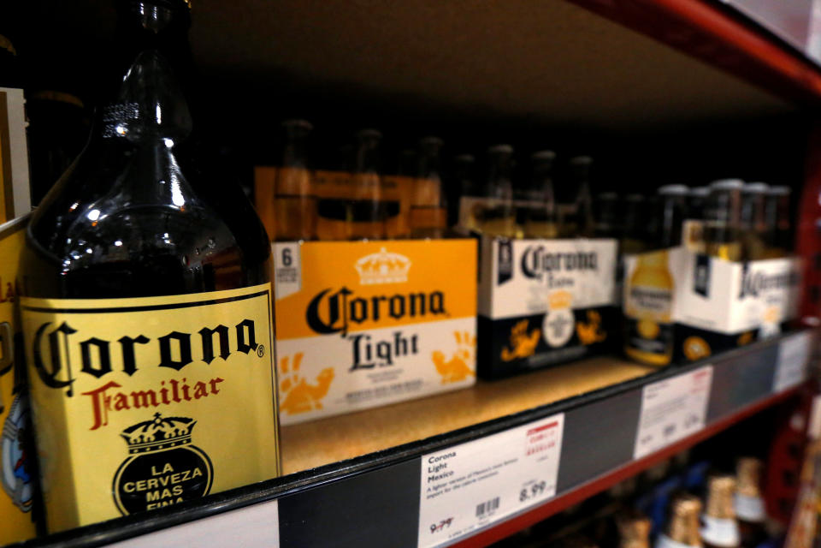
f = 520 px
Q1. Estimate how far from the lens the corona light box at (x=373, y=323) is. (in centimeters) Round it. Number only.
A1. 43

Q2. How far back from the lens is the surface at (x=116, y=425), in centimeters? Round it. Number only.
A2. 25

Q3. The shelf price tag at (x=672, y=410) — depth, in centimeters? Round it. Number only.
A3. 45

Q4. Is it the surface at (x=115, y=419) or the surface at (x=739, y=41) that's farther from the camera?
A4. surface at (x=739, y=41)

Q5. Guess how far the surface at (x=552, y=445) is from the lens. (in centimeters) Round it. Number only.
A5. 37

